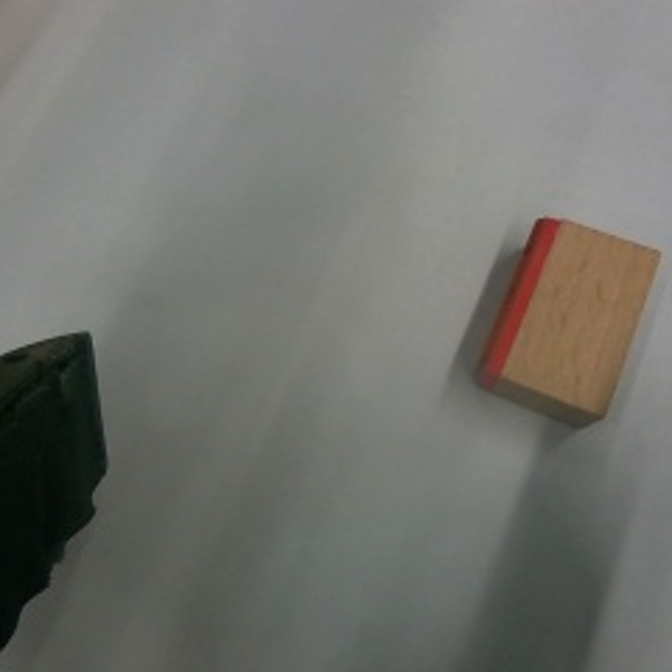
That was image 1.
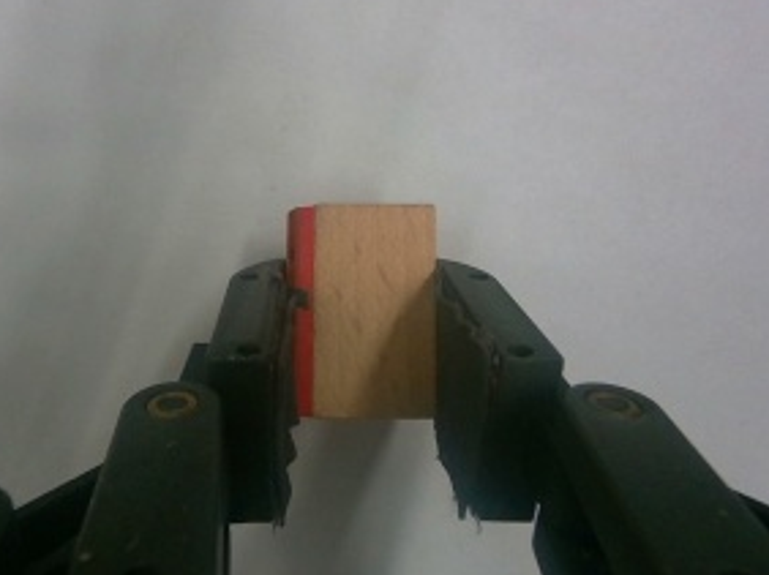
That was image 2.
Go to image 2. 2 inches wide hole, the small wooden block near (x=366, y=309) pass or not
yes
